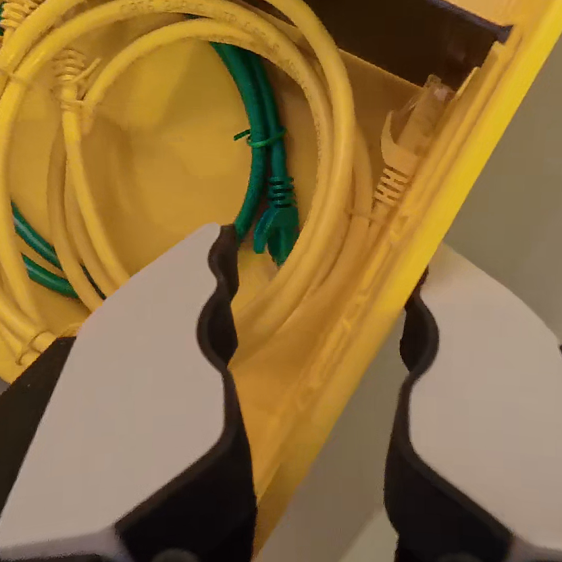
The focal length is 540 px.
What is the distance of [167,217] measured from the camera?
0.206 meters

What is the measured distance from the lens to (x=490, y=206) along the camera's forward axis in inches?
7.40

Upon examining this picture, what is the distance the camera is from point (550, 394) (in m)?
0.079

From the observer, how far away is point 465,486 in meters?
0.067

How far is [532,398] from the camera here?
0.079 meters

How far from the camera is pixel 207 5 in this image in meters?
0.159

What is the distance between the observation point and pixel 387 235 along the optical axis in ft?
0.418
